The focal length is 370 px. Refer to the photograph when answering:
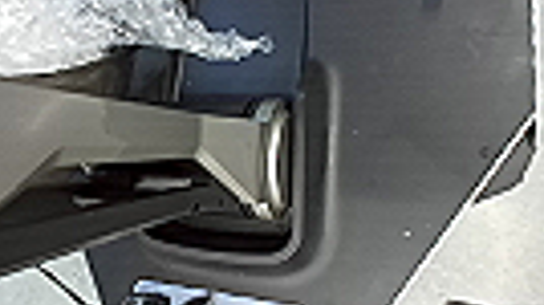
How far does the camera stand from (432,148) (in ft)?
1.17

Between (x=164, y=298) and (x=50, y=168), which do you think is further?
(x=164, y=298)

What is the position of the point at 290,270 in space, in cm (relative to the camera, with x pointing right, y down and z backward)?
(1.9, 12.5, -39.1)

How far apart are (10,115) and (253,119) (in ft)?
0.69

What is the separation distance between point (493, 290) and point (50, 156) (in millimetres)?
678

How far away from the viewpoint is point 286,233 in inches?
15.43

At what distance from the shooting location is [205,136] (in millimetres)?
259

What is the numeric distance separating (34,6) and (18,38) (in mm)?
24

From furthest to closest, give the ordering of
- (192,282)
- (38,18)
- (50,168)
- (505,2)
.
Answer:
(192,282) > (505,2) > (38,18) > (50,168)

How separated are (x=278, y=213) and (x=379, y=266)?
11.4 cm

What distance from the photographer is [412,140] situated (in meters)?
0.36

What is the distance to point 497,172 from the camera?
35.0 centimetres

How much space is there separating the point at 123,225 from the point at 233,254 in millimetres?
202

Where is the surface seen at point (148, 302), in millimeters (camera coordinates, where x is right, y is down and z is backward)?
(-153, 187, -464)

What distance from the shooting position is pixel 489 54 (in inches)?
13.71

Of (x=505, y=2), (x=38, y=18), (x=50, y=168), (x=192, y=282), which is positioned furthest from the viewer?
(x=192, y=282)

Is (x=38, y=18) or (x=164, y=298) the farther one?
(x=164, y=298)

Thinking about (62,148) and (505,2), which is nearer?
(62,148)

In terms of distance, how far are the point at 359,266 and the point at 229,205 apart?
0.15m

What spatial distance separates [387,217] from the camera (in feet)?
1.20

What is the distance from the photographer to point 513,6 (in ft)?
1.11

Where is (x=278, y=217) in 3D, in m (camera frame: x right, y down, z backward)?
(0.006, 0.066, -0.377)

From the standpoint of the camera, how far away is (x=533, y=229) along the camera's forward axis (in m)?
0.58
